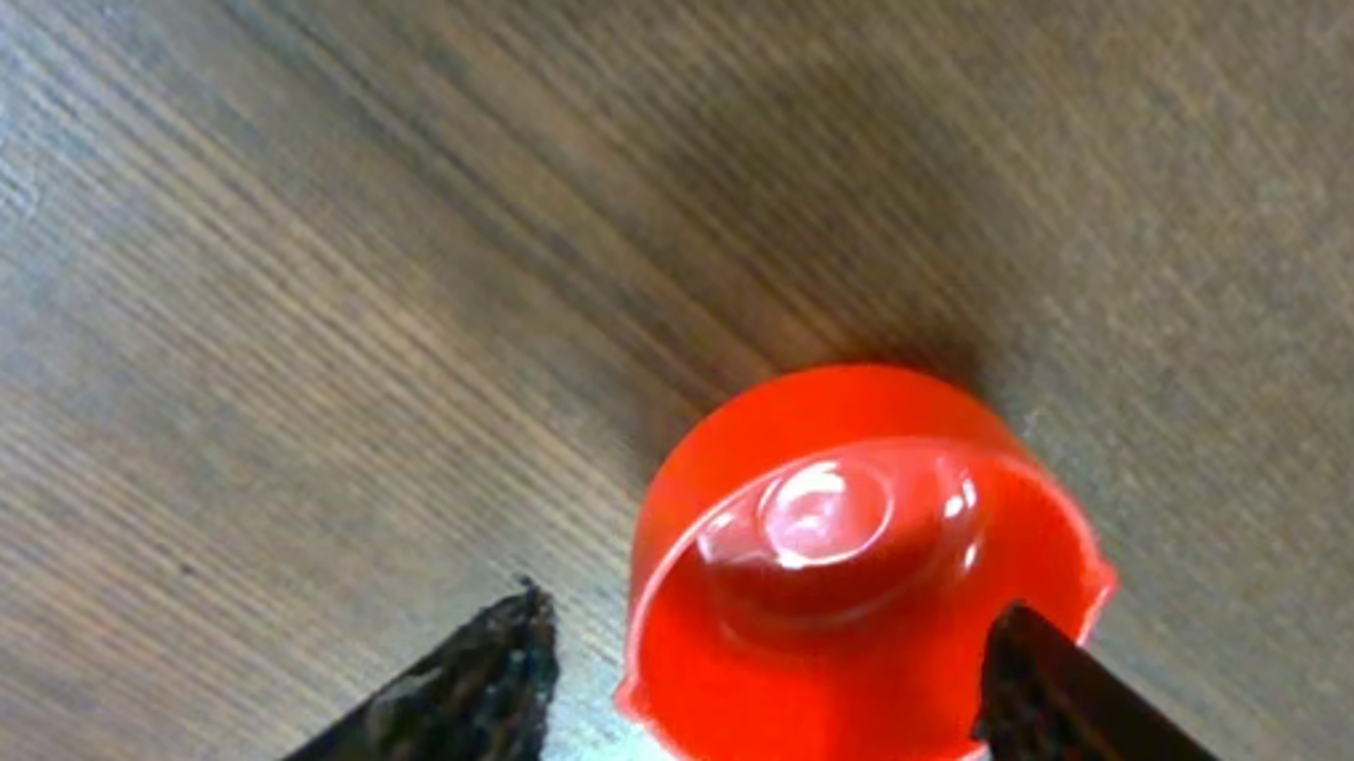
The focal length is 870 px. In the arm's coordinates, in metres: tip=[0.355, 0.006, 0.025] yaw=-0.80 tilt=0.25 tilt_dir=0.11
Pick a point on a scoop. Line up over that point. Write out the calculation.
Scoop: at (855, 514)
Spot straight below the gripper: (743, 523)
Error right in the image ≈ 0.017 m
Error up in the image ≈ 0.000 m
Image right, in the arm's axes = (cos(yaw), sin(yaw)) = (cos(-0.80), sin(-0.80)) = (0.697, -0.717)
Image up, in the arm's axes = (-sin(yaw), cos(yaw)) = (0.717, 0.697)
Move = error right × image right + error up × image up = 0.017 × (0.697, -0.717) + 0.000 × (0.717, 0.697) = (0.012, -0.012) m
Target = tip + move = (0.355, 0.006) + (0.012, -0.012) = (0.367, -0.006) m
Length of the move = √(0.012² + (-0.012)²) = 0.017 m
Lined up to begin with (within 0.02 m)? 0.017 < 0.02, so yes
